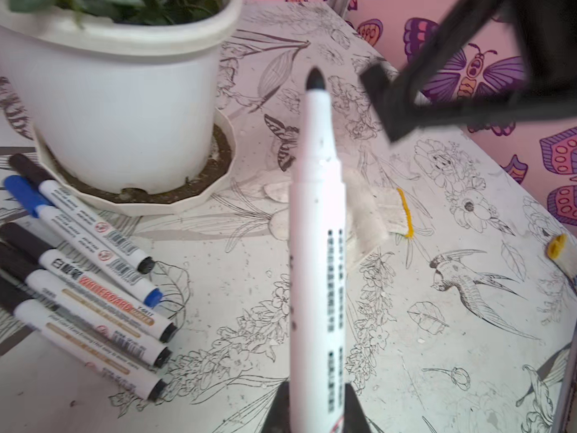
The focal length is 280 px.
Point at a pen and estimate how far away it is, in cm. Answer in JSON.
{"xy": [76, 210], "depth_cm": 21.6}
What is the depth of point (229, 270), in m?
0.25
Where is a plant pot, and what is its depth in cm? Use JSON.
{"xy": [115, 86], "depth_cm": 16.3}
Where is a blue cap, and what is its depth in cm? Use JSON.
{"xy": [29, 197], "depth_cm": 21.0}
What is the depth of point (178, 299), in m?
0.22
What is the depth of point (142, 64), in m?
0.16
